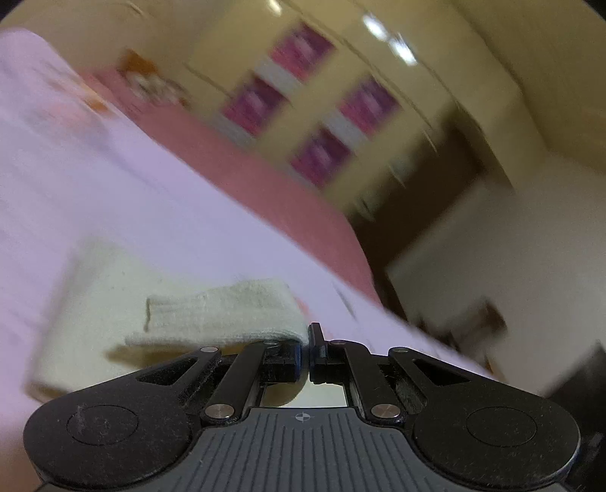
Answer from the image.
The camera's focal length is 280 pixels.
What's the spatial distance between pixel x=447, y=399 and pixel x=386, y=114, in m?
2.636 m
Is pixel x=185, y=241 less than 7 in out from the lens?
No
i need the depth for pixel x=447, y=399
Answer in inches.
2.5 in
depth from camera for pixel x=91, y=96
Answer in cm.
27.9 cm
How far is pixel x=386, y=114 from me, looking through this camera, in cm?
220.6 cm
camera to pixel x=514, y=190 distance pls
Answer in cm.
272.0 cm
